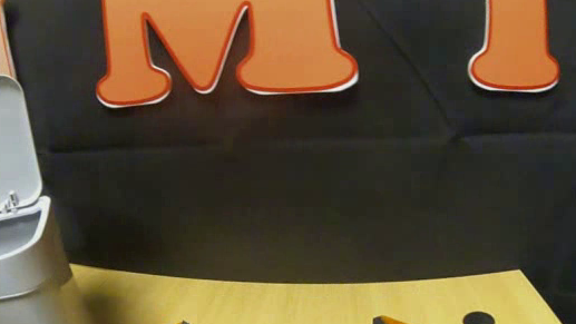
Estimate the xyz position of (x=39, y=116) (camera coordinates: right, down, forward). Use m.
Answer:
(-0.450, -0.099, 0.531)

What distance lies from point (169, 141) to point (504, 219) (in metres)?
0.568

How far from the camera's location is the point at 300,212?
1.809 feet

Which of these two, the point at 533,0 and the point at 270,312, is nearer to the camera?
the point at 533,0

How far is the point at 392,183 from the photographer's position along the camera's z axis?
1.688 ft

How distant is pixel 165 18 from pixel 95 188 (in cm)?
36.2

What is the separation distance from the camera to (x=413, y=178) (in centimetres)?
50.8

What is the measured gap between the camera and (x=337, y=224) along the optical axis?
0.555 m

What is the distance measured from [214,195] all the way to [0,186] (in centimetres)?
34.2

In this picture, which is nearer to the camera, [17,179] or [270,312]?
[17,179]

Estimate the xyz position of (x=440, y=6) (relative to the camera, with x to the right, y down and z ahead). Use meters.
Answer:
(0.204, -0.234, 0.401)

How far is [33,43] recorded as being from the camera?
476mm

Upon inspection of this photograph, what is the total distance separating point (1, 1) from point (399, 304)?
950 mm

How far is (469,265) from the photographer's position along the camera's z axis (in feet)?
1.858

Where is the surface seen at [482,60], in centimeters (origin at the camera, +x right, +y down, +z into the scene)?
(27.0, -16.0, 42.3)

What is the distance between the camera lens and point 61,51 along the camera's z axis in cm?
47.9

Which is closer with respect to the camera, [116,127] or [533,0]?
[533,0]

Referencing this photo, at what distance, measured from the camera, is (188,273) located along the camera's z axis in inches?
25.07

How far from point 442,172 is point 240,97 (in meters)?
0.321

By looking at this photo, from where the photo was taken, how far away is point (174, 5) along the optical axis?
0.430 metres

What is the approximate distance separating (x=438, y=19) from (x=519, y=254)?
487 millimetres
